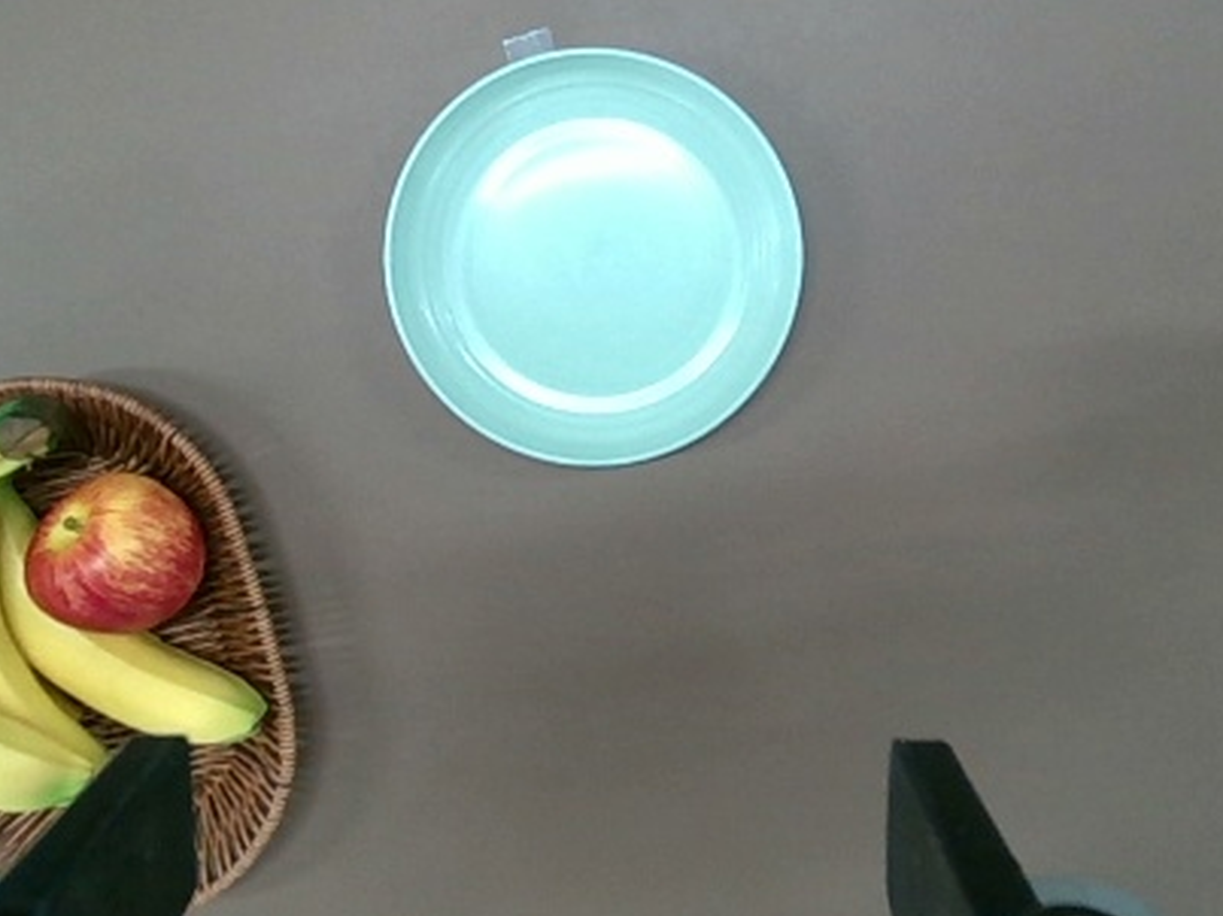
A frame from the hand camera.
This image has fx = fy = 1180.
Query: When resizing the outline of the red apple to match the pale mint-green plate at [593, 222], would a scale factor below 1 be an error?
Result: yes
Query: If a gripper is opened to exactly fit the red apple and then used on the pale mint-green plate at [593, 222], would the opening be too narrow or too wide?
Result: too narrow
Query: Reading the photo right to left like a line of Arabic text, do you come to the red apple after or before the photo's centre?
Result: after
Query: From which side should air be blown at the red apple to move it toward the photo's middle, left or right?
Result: left
